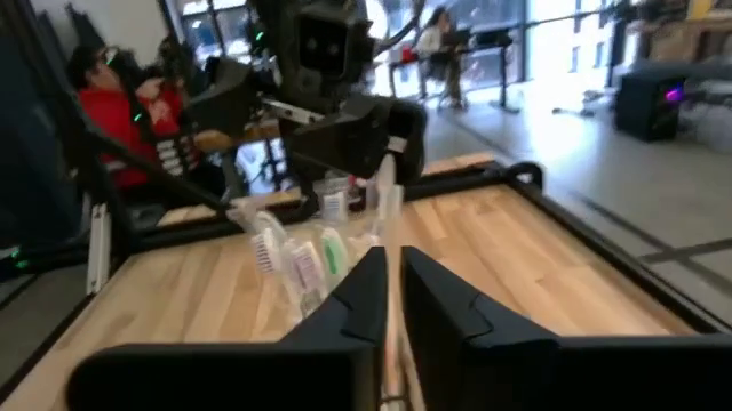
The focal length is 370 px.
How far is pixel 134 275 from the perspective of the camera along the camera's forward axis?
618 mm

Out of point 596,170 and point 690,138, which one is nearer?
point 596,170

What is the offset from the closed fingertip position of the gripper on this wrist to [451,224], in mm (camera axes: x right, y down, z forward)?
(133, 18, 499)

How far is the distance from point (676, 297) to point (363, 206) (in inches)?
18.43

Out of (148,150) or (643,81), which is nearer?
(148,150)

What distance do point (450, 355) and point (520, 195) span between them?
0.646m

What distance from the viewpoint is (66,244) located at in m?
0.717

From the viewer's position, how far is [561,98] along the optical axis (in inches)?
155.35

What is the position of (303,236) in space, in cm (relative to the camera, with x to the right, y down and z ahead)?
(-10.5, 6.2, 65.3)

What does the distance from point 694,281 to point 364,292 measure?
6.504ft

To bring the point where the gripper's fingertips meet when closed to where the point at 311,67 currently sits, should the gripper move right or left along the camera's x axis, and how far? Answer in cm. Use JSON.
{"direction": "left", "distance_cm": 4.4}

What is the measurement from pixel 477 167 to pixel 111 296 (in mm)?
683

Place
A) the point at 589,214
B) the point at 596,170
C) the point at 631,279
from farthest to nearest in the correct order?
the point at 596,170
the point at 589,214
the point at 631,279

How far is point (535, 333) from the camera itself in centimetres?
6.0

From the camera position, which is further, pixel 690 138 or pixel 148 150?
pixel 690 138

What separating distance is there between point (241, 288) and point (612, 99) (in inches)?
160.96

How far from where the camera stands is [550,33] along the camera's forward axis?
14.230ft

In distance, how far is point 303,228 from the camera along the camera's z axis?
67.7cm

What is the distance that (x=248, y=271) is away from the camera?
1.899ft

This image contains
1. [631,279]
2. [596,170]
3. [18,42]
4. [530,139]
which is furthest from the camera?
[530,139]

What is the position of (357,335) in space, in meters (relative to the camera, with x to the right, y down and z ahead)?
(-0.001, 0.021, 0.060)

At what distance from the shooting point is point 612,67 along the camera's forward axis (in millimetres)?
3749

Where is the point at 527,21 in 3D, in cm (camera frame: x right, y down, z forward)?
(190.4, -209.4, 427.6)

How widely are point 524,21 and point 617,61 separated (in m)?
1.129

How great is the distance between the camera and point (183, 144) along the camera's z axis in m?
1.713

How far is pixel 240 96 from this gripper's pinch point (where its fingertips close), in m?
0.202

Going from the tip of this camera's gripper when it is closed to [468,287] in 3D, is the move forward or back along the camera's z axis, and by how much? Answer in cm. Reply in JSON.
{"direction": "back", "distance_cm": 3.1}
